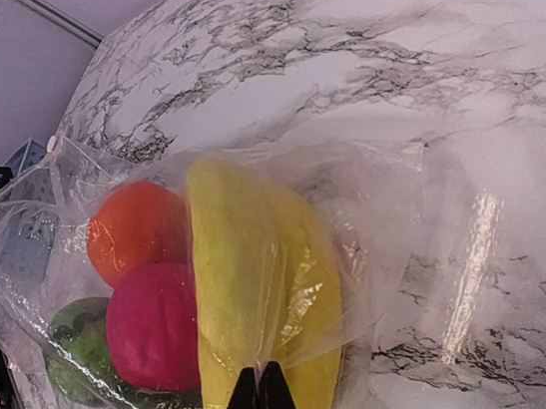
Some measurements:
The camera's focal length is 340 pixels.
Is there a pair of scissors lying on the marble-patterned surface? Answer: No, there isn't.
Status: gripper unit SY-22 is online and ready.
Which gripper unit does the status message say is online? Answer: The gripper unit online is SY-22.
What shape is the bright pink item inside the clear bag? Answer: It is rounded, roughly like a ball.
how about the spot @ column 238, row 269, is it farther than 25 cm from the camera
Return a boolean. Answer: false
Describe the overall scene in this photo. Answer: A clear plastic bag holding colourful, produce-like items in yellow, orange, pink and green rests on a white surface with dark marble veining. The dark tips of a gripper reach in from the bottom edge, and a light glares off the surface to the right.
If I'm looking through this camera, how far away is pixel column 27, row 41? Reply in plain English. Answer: I'd say 60.4 cm.
